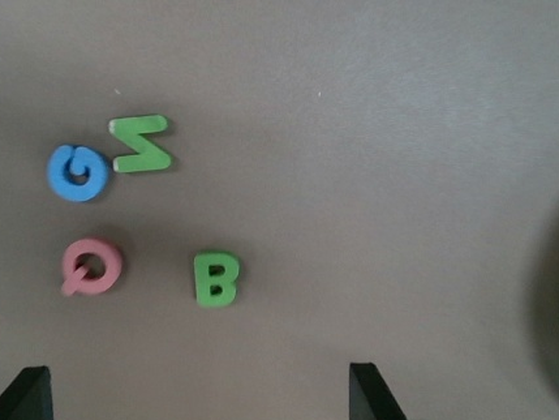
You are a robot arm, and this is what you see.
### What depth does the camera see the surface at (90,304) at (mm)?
293 millimeters

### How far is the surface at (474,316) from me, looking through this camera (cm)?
30.5 centimeters

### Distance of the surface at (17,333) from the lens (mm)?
295 millimeters

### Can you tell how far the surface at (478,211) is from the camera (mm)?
292 millimeters

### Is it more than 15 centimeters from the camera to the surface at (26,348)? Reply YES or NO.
YES

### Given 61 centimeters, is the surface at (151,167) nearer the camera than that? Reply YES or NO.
YES

